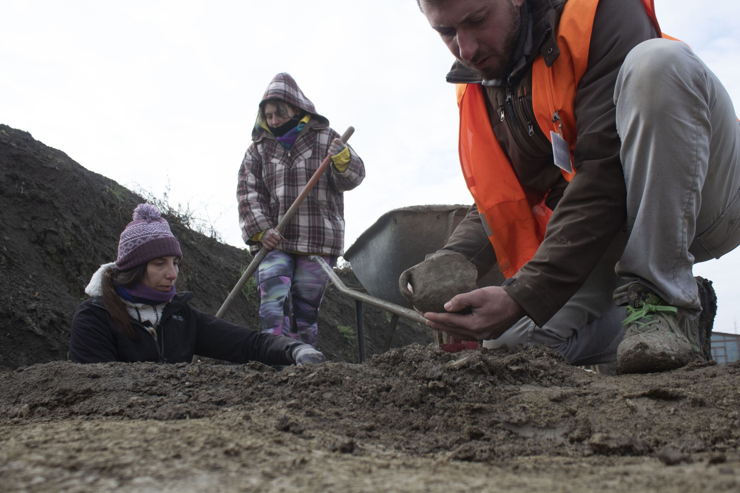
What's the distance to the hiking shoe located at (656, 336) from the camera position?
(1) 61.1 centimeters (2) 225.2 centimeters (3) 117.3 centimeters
(3)
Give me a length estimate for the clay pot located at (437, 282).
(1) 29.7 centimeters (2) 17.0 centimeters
(2)
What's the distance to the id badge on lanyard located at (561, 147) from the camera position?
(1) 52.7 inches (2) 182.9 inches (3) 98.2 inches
(1)
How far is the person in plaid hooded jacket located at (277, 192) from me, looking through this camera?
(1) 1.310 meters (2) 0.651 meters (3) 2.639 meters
(3)
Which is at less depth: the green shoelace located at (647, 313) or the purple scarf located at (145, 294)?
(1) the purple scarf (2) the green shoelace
(2)
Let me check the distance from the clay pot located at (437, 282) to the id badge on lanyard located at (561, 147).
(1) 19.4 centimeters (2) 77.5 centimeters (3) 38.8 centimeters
(3)
